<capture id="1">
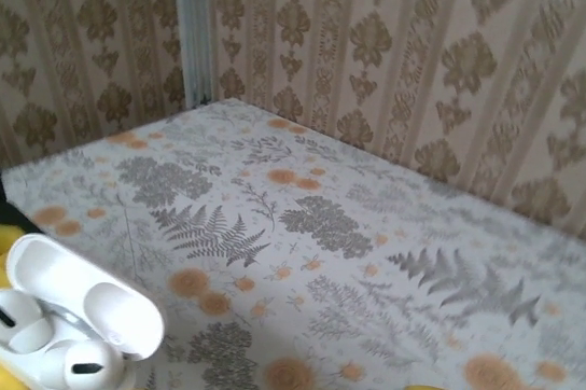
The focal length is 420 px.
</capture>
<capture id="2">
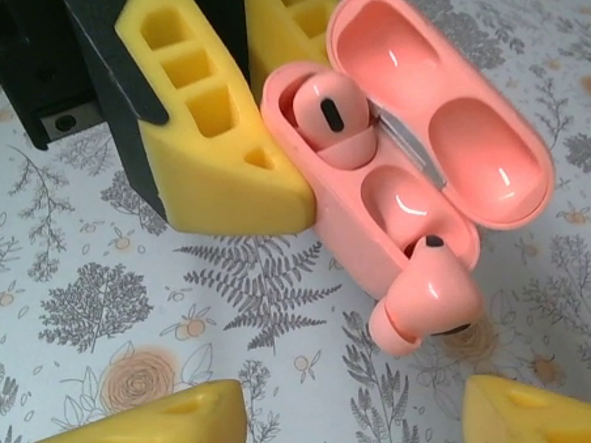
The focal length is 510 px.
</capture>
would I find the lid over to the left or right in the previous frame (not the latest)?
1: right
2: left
2
